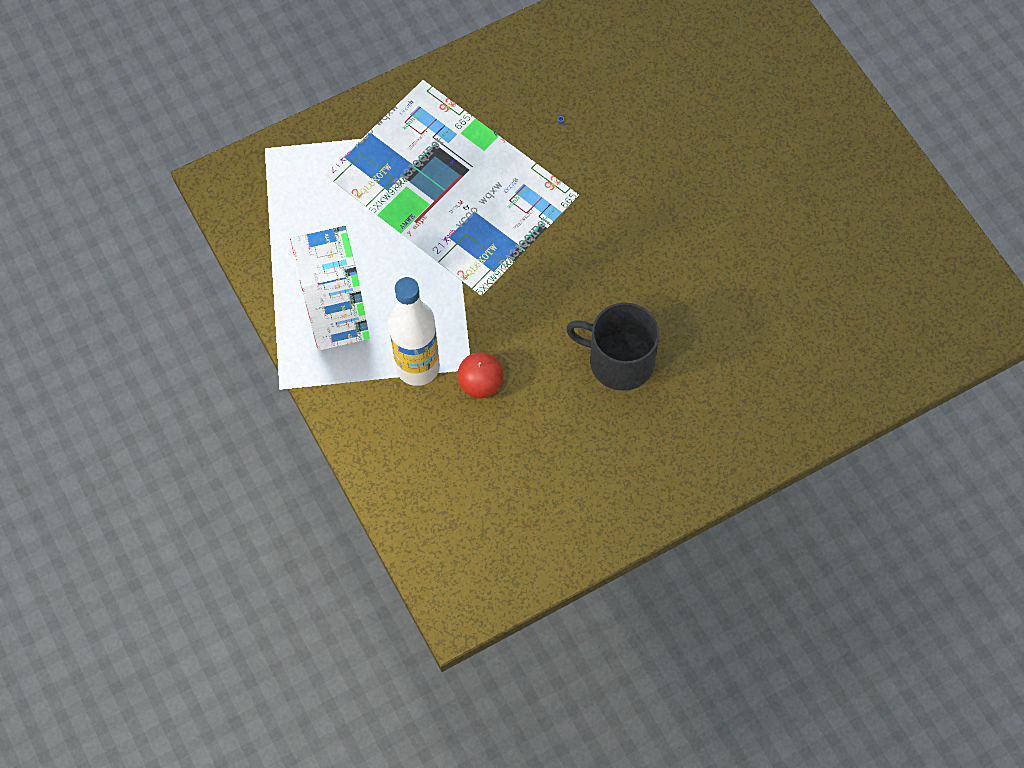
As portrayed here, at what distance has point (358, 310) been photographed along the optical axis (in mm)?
2364

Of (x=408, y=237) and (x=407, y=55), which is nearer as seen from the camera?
(x=408, y=237)

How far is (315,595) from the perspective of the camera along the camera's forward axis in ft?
10.00

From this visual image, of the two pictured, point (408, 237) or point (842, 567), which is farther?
point (842, 567)

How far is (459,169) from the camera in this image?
255.5 cm

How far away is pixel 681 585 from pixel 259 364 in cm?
85.0

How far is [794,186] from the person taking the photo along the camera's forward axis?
2538mm

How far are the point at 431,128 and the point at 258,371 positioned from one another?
31.46 inches

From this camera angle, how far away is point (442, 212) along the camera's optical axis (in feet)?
8.29

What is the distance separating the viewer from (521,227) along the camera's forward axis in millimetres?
2515

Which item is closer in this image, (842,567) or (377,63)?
(842,567)

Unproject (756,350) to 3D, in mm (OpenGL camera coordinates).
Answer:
(332, 45, -2435)

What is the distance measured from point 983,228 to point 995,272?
0.88 meters

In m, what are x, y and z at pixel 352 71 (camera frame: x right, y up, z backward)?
(-0.309, 0.605, -3.477)

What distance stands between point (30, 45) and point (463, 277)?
144.2 centimetres

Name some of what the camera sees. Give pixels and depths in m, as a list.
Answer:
- bottle (413, 335): 2.285 m

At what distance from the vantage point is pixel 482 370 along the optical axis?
2365mm

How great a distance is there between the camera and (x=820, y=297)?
2467 mm
